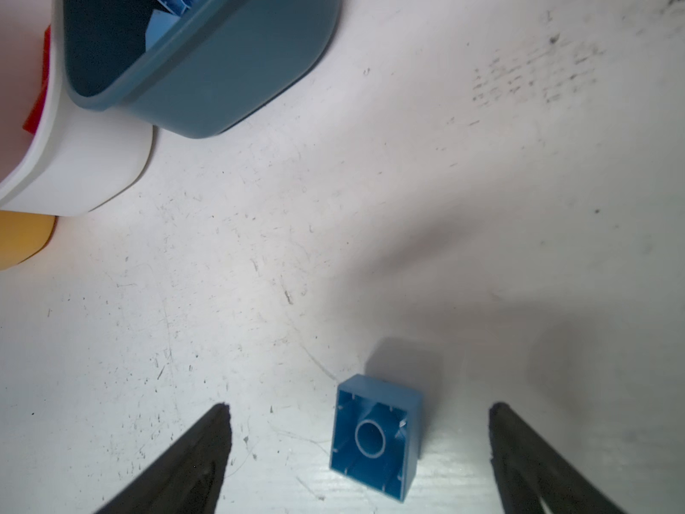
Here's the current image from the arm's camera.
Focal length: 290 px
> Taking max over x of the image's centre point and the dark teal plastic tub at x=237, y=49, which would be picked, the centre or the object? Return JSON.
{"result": "the centre"}
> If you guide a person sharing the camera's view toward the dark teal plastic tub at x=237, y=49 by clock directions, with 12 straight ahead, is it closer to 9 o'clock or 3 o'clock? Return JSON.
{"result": "9 o'clock"}
